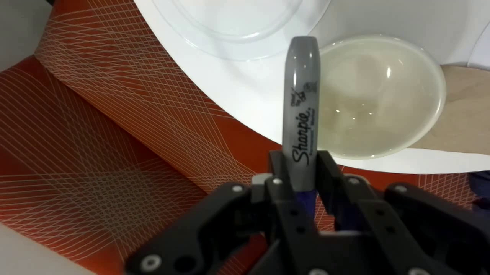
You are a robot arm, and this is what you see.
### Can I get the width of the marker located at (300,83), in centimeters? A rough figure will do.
roughly 2 cm

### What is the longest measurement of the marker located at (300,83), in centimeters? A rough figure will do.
roughly 9 cm

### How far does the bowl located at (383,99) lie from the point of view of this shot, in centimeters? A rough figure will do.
roughly 28 cm

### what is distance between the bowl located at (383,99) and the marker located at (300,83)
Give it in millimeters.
roughly 172 mm

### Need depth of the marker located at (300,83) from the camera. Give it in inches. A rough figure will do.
roughly 6 in

